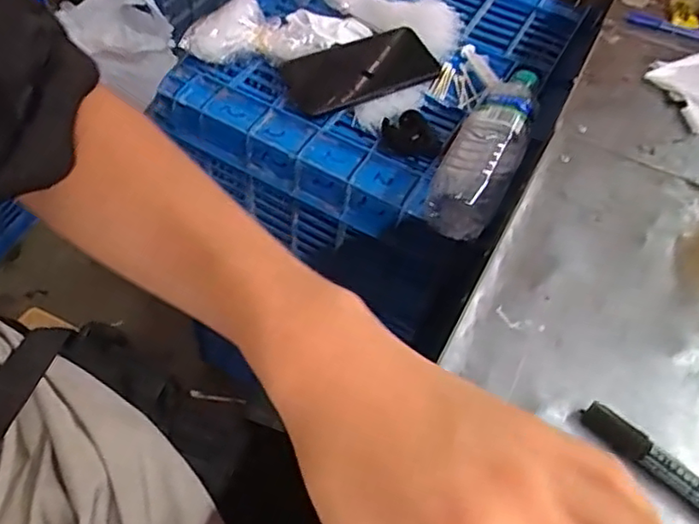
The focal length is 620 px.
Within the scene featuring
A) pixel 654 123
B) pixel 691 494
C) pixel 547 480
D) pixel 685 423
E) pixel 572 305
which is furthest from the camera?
pixel 654 123

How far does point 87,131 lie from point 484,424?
0.765 feet

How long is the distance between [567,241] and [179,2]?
1.532m

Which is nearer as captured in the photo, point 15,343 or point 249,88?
point 15,343

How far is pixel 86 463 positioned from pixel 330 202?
1.138 ft

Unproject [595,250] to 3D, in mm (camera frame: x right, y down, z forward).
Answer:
(175, -8, 439)

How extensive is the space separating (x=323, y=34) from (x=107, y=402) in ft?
1.600

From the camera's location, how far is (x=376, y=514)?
0.678ft

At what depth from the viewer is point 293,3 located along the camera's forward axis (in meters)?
0.778

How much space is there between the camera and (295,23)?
2.335 ft

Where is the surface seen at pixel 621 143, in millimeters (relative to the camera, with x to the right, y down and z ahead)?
(228, -99, 517)

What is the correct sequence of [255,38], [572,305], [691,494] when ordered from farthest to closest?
[255,38]
[572,305]
[691,494]

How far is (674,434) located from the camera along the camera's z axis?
0.359 m

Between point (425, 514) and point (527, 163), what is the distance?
0.474 m

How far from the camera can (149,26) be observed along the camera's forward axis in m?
1.434

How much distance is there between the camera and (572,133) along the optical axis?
51.9cm

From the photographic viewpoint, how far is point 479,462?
20.4 cm

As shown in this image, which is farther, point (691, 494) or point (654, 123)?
point (654, 123)

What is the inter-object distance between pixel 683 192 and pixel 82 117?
43.0 centimetres

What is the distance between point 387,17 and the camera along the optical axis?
73.9 centimetres

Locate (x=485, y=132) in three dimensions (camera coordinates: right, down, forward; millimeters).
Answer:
(125, -119, 567)

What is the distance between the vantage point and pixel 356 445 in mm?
214

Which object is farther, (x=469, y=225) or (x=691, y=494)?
(x=469, y=225)
